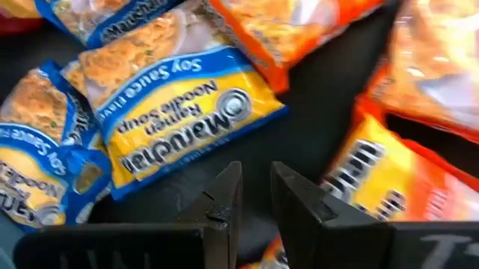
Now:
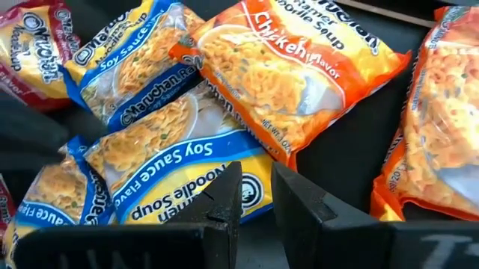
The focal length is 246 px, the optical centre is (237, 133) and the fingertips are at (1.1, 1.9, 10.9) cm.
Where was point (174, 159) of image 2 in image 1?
[160, 75]
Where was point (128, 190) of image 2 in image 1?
[112, 105]
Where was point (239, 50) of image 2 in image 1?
out of view
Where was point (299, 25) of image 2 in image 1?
out of view
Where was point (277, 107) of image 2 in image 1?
[270, 17]
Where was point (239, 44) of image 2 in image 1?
out of view
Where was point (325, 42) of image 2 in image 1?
out of view
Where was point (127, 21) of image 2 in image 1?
out of view
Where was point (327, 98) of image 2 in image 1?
[321, 10]
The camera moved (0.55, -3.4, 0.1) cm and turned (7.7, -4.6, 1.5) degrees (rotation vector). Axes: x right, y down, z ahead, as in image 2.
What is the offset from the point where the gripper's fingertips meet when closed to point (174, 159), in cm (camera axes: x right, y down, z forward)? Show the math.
Same point in image 1: (160, 75)
Lens distortion: small
Corrected for the turn = (160, 75) rotated by (-7.7, 4.6, -1.5) degrees = (182, 112)
Disparity in y = 112 - 159 = -47 px
Pixels from centre = 112 - 133 = -21 px
Depth = (focal length × move down - pixels from centre × move ahead) / disparity = (246 × (-3.4) - (-21) × 0.1) / (-47) = (-836.4 - (-2.1)) / (-47) = -834.3 / (-47) = 17.8 cm
Right of the camera = (x - centre x) × depth / focal length = (174 - 237) × 17.8 / 246 = -4.6 cm
Down from the camera = (y - centre y) × depth / focal length = (159 - 133) × 17.8 / 246 = 1.9 cm
From the fingertips = (right, down, depth) - fingertips = (-4.6, 1.9, 17.8) - (1.1, 1.9, 10.9) = (-5.7, 0.0, 6.9) cm
Between the fingers? no
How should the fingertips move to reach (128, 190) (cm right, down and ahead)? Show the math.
Same point in image 1: (112, 105)
Lens distortion: small
Corrected for the turn = (112, 105) rotated by (-7.7, 4.6, -1.5) degrees = (136, 141)
Disparity in y = 141 - 190 = -49 px
Pixels from centre = 141 - 133 = 8 px
Depth = (focal length × move down - pixels from centre × move ahead) / disparity = (246 × (-3.4) - 8 × 0.1) / (-49) = (-836.4 - 0.8) / (-49) = -837.2 / (-49) = 17.1 cm
Right of the camera = (x - centre x) × depth / focal length = (128 - 237) × 17.1 / 246 = -7.6 cm
Down from the camera = (y - centre y) × depth / focal length = (190 - 133) × 17.1 / 246 = 4.0 cm
From the fingertips = (right, down, depth) - fingertips = (-7.6, 4.0, 17.1) - (1.1, 1.9, 10.9) = (-8.7, 2.1, 6.2) cm
Between the fingers? no
